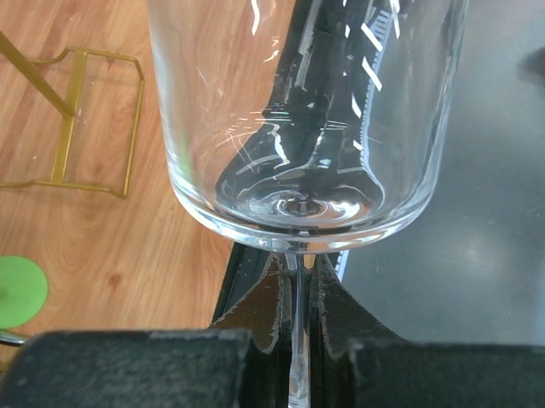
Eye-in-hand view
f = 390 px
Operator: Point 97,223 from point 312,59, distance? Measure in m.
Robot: About 0.422 metres.
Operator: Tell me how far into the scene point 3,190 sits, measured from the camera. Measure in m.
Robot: About 0.437 metres.
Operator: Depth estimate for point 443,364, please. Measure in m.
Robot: About 0.031 metres.
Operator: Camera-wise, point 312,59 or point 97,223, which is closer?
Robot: Point 312,59.
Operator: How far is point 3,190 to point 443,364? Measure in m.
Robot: About 0.507 metres.
